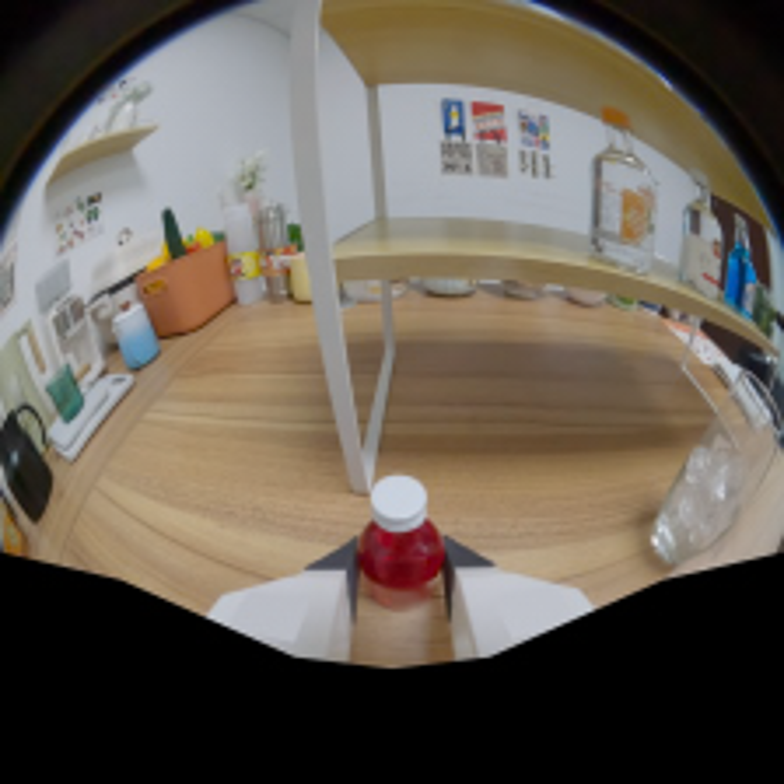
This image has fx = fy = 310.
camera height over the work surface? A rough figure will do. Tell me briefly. The camera is at 7 inches.
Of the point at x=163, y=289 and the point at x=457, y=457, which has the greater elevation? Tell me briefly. It's the point at x=163, y=289.
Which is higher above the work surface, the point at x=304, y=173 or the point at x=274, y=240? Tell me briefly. It's the point at x=304, y=173.
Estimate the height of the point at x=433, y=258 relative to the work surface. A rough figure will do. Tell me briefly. Its height is 6 inches.
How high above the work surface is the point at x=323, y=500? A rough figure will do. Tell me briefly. It's 0 inches up.
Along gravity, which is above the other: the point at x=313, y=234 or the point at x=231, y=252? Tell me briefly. It's the point at x=313, y=234.
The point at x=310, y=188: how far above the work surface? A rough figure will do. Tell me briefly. It's 7 inches up.
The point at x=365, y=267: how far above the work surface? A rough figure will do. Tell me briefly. It's 6 inches up.
